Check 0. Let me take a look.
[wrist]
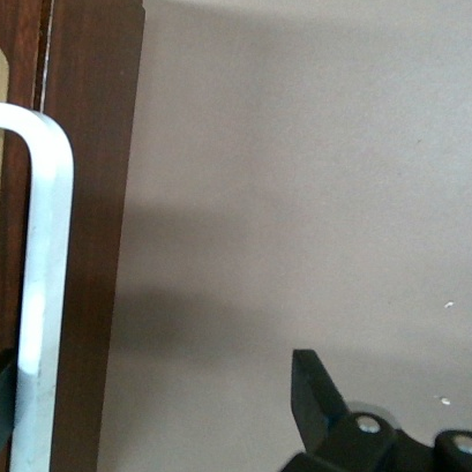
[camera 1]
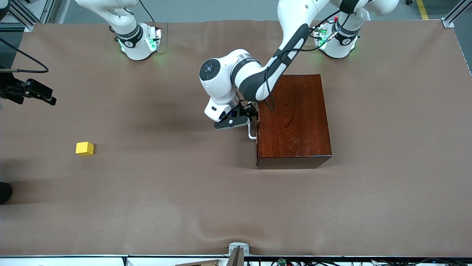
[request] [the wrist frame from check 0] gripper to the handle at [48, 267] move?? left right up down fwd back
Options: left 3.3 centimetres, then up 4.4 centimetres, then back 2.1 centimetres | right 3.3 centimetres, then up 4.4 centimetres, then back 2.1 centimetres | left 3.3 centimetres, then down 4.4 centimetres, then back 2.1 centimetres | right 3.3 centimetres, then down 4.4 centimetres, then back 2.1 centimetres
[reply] left 3.3 centimetres, then up 4.4 centimetres, then back 2.1 centimetres
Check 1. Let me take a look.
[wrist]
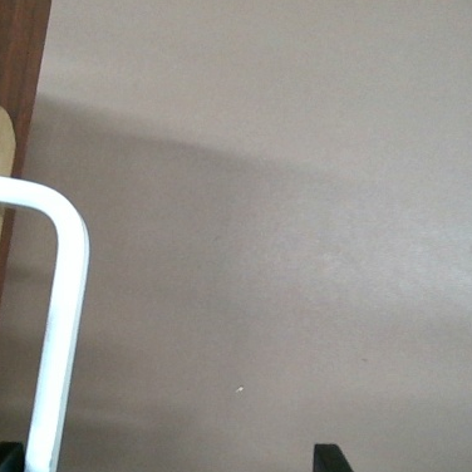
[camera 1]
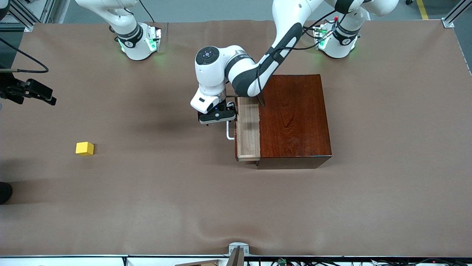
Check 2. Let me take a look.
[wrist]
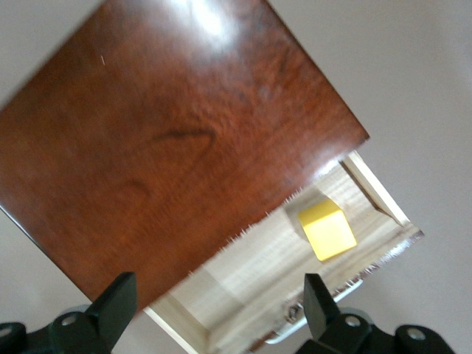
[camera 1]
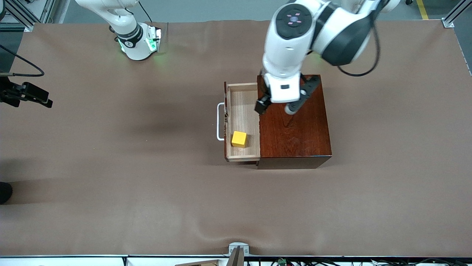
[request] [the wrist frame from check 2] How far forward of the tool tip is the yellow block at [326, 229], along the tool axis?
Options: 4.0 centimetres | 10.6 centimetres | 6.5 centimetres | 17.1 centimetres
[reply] 17.1 centimetres
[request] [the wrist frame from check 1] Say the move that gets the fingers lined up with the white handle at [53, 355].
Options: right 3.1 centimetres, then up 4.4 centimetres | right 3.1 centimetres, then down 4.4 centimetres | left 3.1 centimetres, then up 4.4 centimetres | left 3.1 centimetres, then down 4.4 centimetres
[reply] left 3.1 centimetres, then up 4.4 centimetres
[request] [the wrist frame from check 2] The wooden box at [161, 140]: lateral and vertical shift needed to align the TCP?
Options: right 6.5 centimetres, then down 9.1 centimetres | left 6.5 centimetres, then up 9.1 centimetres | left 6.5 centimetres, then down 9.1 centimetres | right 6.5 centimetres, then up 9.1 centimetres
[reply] left 6.5 centimetres, then up 9.1 centimetres
